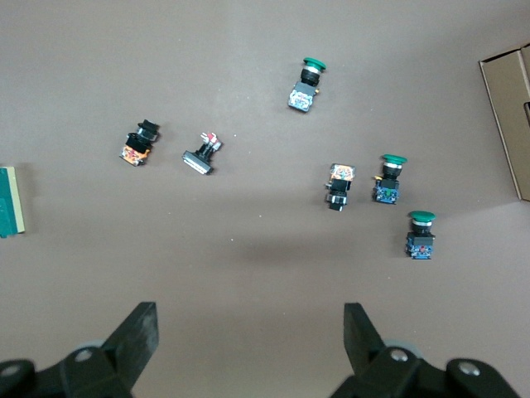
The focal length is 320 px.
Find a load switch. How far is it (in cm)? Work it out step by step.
Pixel: (11, 202)
Edges: (12, 167), (12, 235)
Apparent span = 235 - 167 = 68 px
Actual span ~ 12.1 cm
Depth = focal length * actual span / apparent span = 320 * 12.1 / 68 = 56.9 cm
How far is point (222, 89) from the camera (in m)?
0.529
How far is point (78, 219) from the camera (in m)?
0.581
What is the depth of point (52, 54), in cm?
53.2
